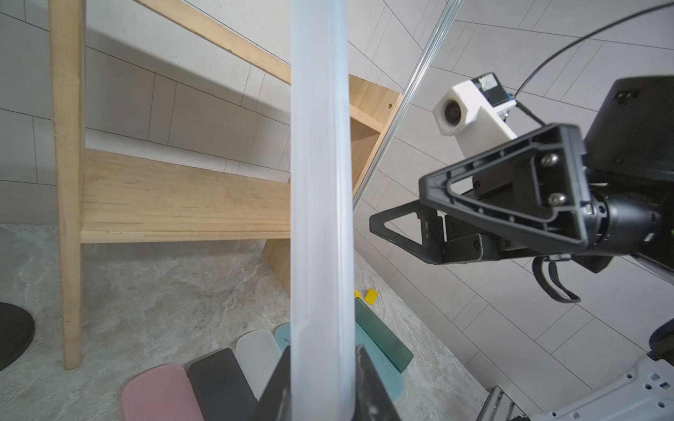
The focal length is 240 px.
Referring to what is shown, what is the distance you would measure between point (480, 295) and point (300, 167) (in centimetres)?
82.8

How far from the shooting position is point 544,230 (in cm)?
12.7

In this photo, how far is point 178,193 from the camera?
36.0 centimetres

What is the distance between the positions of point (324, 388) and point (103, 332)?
44.6 centimetres

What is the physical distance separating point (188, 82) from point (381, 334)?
683mm

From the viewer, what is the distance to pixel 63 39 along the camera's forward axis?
164 mm

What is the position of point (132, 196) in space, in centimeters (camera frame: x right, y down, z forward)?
(-25.5, -3.1, 30.8)

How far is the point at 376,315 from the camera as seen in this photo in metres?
0.629

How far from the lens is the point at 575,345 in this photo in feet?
1.922

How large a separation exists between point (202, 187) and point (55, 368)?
285mm

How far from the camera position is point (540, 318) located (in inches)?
24.73

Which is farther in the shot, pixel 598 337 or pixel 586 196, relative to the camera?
pixel 598 337

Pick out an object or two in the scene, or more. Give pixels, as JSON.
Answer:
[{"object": "frosted white pencil case", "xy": [320, 182]}]

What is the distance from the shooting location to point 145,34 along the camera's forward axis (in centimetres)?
41.8

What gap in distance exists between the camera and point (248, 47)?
232mm

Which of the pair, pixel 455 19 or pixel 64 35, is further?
pixel 455 19

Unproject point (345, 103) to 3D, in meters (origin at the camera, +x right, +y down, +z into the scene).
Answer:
(0.006, -0.038, 0.081)

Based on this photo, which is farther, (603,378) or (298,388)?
(603,378)
